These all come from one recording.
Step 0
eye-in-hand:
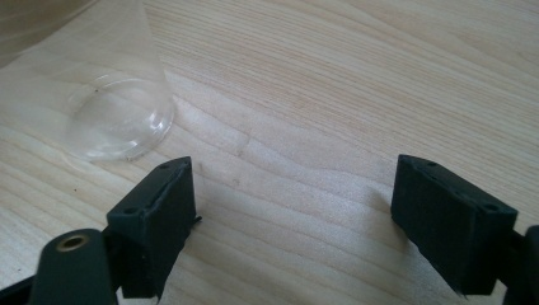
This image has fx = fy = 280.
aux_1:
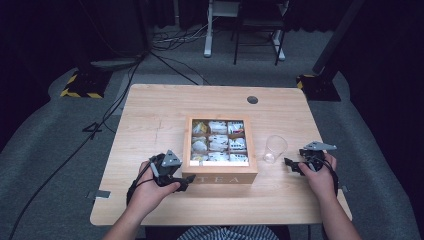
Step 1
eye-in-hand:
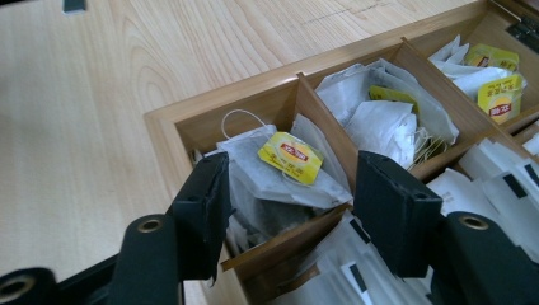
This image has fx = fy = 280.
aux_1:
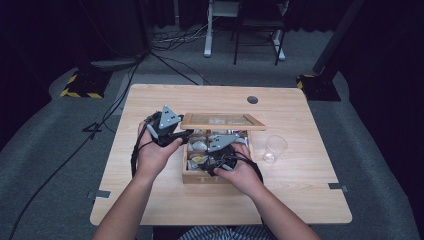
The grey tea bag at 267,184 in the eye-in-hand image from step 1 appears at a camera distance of 11.5 cm.
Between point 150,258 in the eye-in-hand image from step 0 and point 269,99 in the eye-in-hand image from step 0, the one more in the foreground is point 150,258 in the eye-in-hand image from step 0.
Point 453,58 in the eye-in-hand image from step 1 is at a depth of 17.5 cm.
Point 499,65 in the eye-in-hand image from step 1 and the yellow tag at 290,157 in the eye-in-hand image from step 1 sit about 15.5 cm from each other.
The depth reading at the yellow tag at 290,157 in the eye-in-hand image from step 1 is 12.9 cm.
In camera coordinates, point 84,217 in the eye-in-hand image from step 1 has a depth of 17.9 cm.
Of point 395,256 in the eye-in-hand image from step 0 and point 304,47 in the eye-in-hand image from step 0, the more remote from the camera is point 304,47 in the eye-in-hand image from step 0.
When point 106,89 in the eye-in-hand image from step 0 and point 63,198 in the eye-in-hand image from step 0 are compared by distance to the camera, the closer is point 63,198 in the eye-in-hand image from step 0.
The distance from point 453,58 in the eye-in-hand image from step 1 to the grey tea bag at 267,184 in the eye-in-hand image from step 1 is 15.1 cm.
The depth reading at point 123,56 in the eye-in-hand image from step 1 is 25.3 cm.
